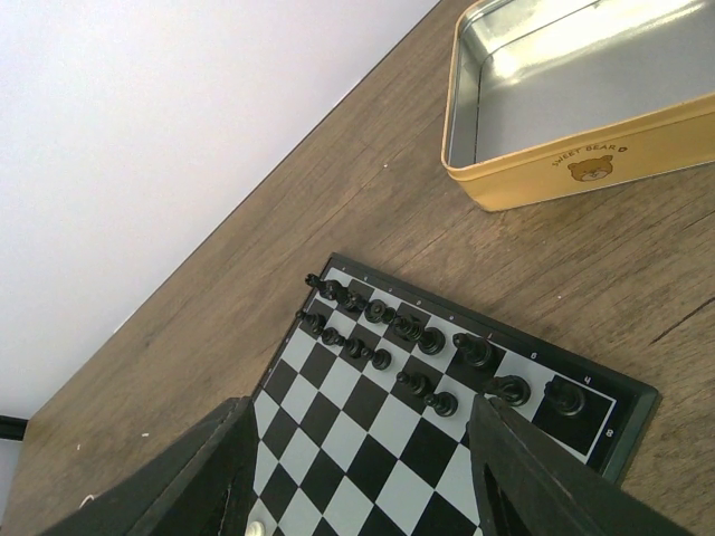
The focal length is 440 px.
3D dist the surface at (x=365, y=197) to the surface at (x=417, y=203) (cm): 7
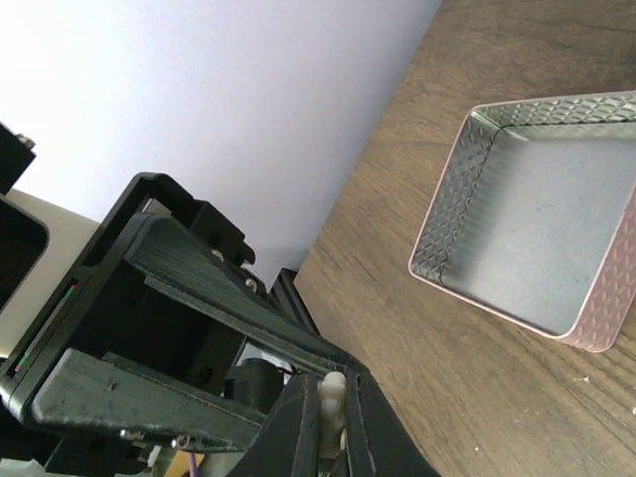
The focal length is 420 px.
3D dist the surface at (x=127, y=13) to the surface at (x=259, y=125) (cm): 22
